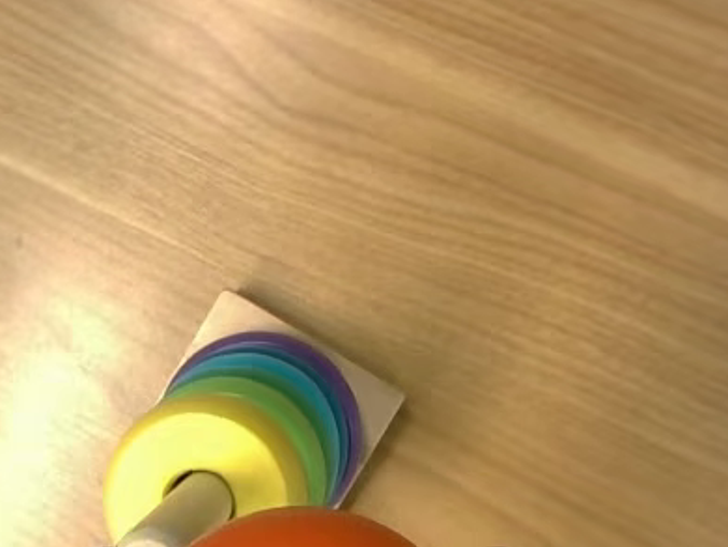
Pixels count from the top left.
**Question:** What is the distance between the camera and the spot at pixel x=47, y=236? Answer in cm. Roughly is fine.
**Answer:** About 31cm.

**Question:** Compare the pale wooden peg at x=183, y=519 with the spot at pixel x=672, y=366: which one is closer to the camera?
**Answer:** The pale wooden peg at x=183, y=519.

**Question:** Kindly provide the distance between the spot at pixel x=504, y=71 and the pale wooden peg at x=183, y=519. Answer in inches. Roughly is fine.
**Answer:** About 9in.

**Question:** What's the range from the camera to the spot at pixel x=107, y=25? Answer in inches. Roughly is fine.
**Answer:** About 12in.

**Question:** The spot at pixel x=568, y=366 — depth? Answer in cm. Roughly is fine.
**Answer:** About 31cm.

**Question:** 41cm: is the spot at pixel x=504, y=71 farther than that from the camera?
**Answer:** No.

